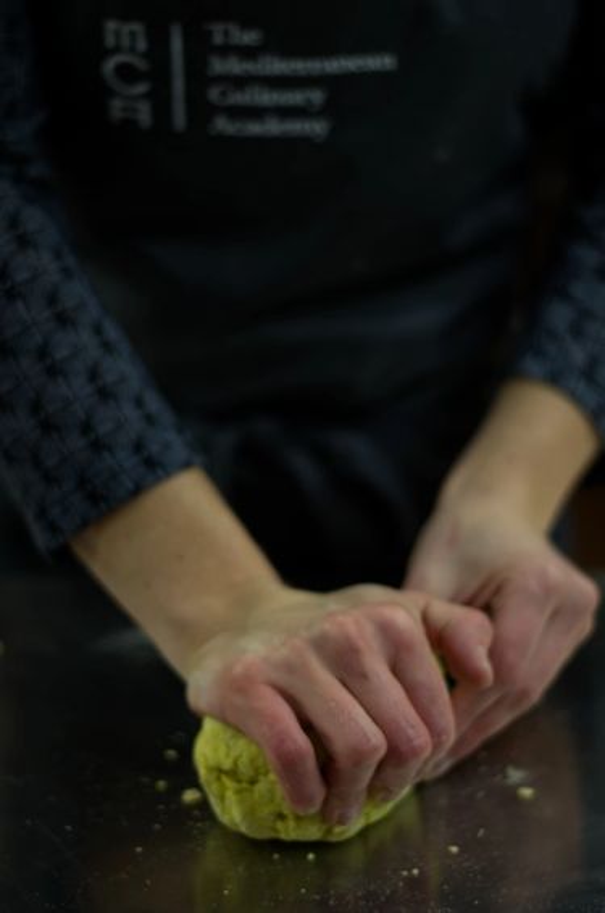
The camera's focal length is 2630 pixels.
**Depth to the dough at (x=262, y=791), please. (in cm) Tell me briefly.**
Looking through the camera, the dough at (x=262, y=791) is about 93.2 centimeters away.

